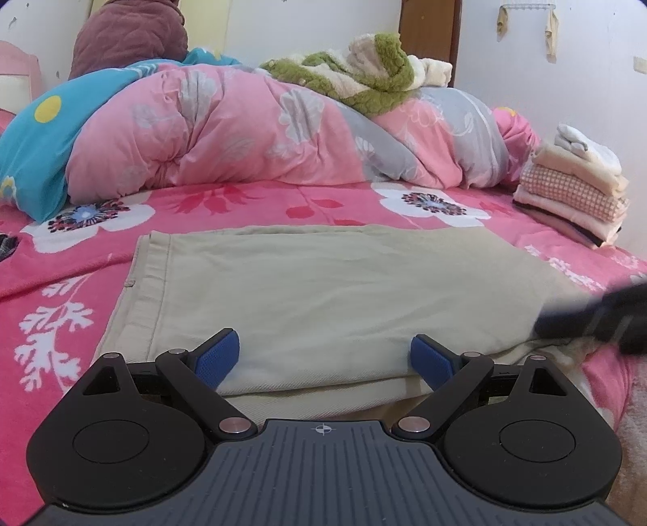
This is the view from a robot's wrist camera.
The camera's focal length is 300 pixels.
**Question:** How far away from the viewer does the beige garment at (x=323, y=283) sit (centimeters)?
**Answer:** 22.4 cm

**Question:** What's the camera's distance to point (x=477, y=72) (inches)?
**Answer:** 63.5 in

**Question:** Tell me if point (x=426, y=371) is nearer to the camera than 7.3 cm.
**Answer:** no

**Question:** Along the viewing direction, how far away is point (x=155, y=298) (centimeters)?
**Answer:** 17.2 cm

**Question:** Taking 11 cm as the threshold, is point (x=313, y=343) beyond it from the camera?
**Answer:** yes

